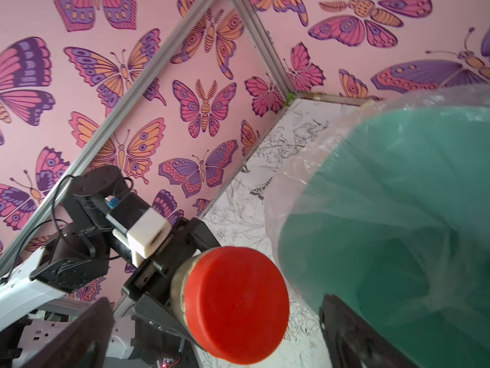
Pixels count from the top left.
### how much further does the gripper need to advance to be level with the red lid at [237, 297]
30 mm.

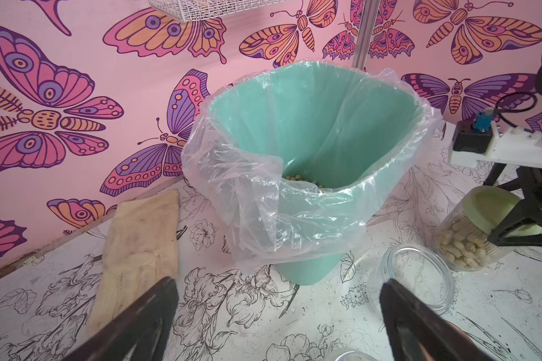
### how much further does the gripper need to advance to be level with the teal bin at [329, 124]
295 mm.

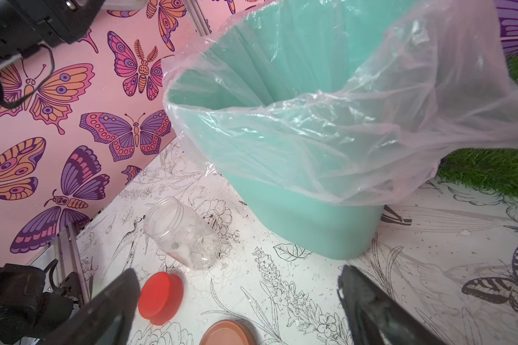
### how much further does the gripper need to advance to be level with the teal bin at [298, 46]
271 mm.

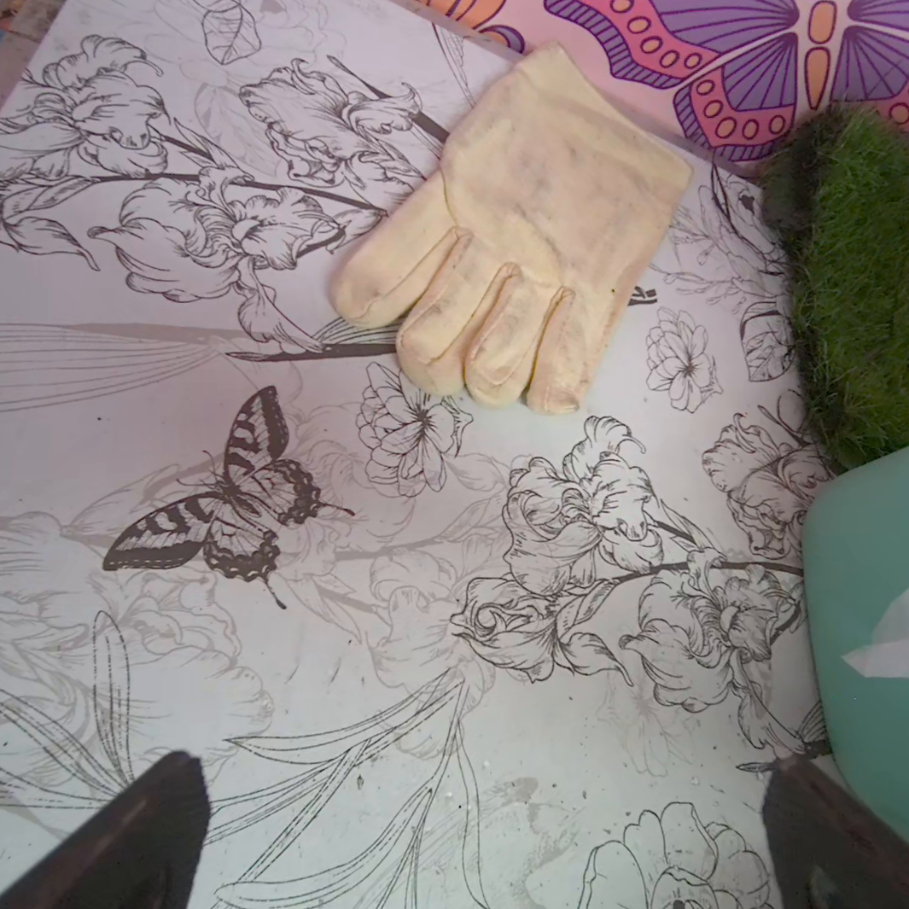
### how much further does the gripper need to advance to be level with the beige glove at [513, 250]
271 mm.

